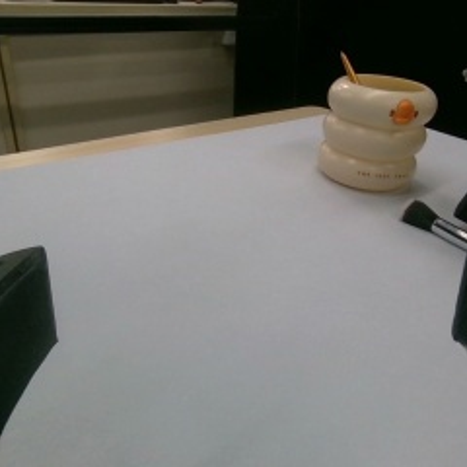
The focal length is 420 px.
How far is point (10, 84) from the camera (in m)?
1.38
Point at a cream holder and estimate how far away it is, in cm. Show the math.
Position in the image: (384, 109)
Edges: (324, 122), (423, 142)
Apparent size = √((423 − 324)² + (142 − 122)²) = 101 px
Physical size ≈ 9.6 cm
Distance = focal length × physical size ÷ apparent size = 420 × 9.6 ÷ 101 = 39.9 cm
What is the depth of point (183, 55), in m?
1.71
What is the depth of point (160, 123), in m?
1.78
